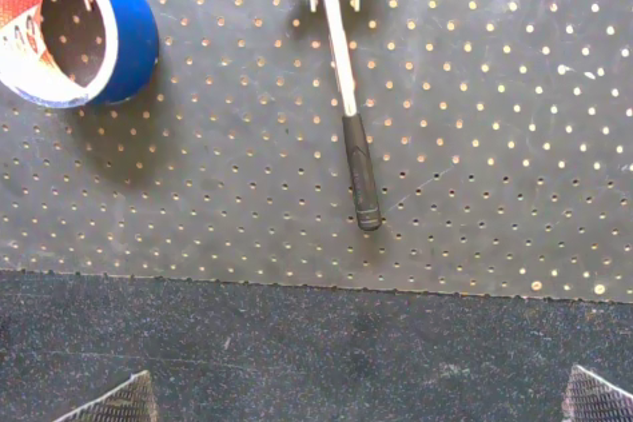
What's the horizontal offset of the pegboard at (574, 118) from the tool tip in this view? [millimeters] Tell me briefly. 141 millimetres to the right, more or less.
Along the approach direction, how far must the gripper still advance to reach the blue tape roll at (6, 18)? [millimeters] Tell me briefly. 231 millimetres.
Along the line the hand is pointing, how far ahead of the fingertips does the pegboard lie? [millimeters] Tell me briefly. Estimated 231 millimetres.
